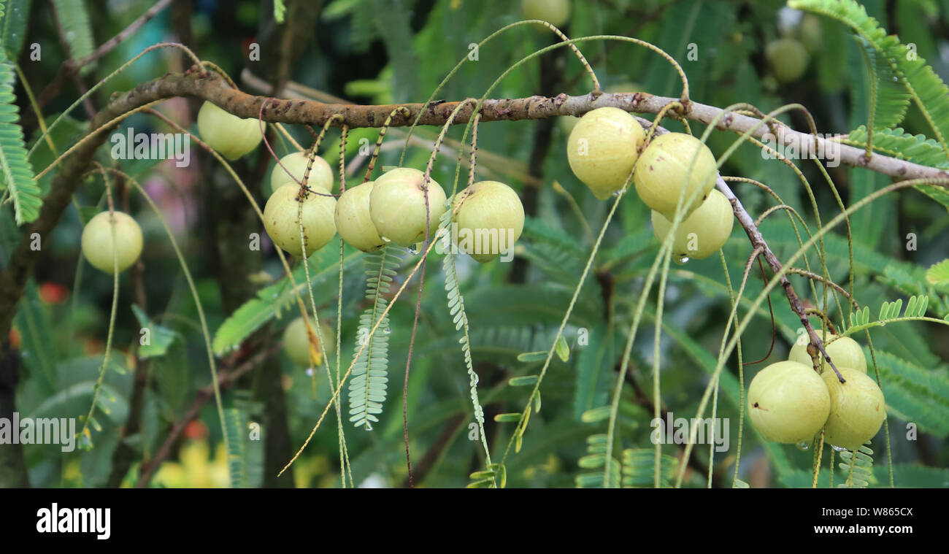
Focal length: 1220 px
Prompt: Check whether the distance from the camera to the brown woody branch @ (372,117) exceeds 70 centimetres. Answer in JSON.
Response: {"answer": false}

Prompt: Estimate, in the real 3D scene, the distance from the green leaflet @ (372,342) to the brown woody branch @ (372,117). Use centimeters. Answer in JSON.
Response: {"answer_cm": 8.0}

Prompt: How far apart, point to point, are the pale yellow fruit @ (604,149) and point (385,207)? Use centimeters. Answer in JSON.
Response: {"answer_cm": 7.4}

